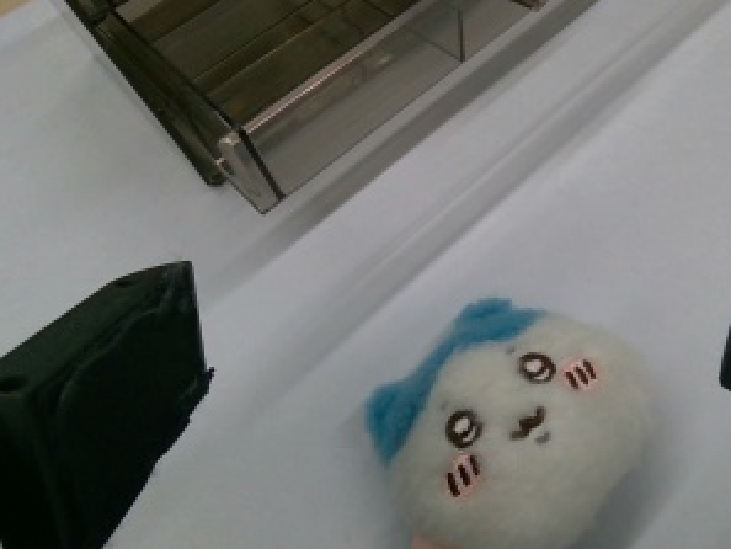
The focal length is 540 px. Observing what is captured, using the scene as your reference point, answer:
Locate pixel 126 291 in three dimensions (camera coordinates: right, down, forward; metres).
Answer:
(-0.034, 0.003, 0.082)

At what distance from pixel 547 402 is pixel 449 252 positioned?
0.073m

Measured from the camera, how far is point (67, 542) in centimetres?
6.4

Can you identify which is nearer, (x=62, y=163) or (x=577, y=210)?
(x=577, y=210)

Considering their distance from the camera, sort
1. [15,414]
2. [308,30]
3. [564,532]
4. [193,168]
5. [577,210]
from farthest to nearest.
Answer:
[193,168]
[308,30]
[577,210]
[564,532]
[15,414]

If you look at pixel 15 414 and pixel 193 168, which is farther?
pixel 193 168

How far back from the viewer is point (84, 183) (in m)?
0.231

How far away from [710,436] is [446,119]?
13.8 cm

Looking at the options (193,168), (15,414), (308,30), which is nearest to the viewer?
(15,414)

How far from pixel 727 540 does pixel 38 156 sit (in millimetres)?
285

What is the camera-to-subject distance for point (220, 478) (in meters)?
0.155

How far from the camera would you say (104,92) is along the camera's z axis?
261 mm

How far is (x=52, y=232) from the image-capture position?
0.724 feet

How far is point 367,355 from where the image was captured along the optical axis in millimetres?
162

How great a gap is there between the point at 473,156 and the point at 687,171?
0.072 m

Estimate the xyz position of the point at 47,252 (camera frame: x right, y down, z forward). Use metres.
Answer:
(-0.119, -0.008, 0.216)

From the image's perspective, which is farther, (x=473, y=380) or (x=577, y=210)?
(x=577, y=210)

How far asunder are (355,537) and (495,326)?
0.216ft

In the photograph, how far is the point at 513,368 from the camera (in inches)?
4.57

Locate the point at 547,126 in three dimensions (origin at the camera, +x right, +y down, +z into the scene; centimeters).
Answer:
(6.7, -5.4, 18.9)

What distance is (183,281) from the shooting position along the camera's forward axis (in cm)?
8.7

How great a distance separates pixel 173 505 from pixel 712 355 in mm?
155

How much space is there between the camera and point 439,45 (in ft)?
0.509
